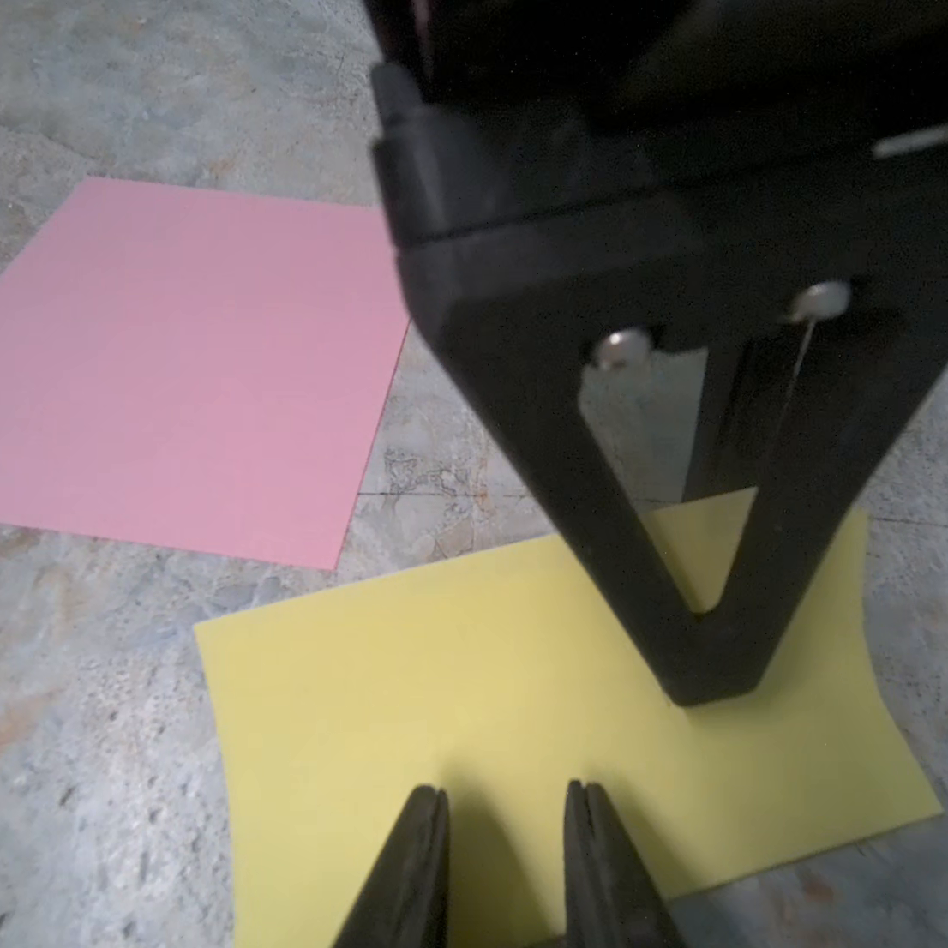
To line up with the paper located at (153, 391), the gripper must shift left.
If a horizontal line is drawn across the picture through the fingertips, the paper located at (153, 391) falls above it.
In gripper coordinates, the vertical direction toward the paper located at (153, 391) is up.
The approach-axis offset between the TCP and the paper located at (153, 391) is 8.2cm.
